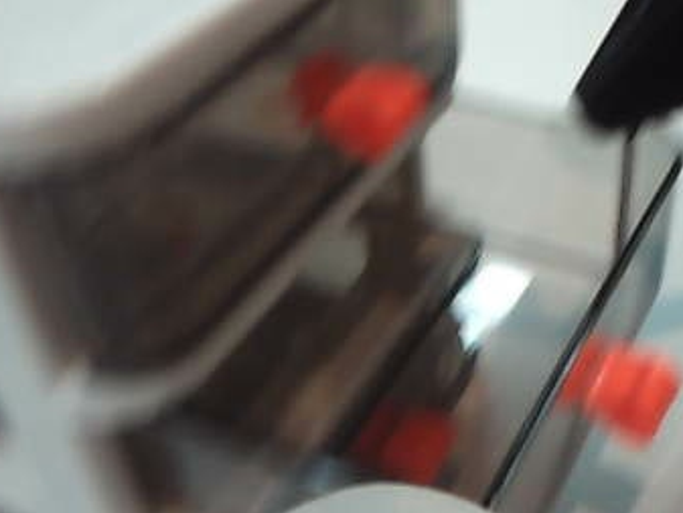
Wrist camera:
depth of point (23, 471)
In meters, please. 0.208 meters
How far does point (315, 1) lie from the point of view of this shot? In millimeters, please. 179 millimeters
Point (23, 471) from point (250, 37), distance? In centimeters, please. 10.7 centimeters
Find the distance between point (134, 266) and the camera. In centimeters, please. 16.2 centimeters
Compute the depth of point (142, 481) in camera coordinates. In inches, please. 7.7 inches
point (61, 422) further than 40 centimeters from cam No
